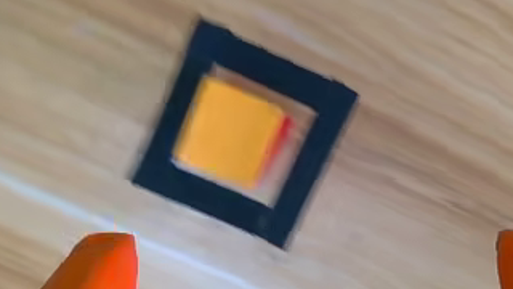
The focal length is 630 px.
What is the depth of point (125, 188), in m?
0.361
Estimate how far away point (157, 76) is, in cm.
35.1
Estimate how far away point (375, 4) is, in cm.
35.0
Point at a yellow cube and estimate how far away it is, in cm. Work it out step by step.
Position in the image: (231, 134)
Opposite edges: (187, 116), (271, 153)
Size in pixels = √((271 - 187)² + (153 - 116)²) = 92 px
Physical size ≈ 5.1 cm
Distance = focal length · physical size / size in pixels = 630 · 5.1 / 92 = 34.9 cm
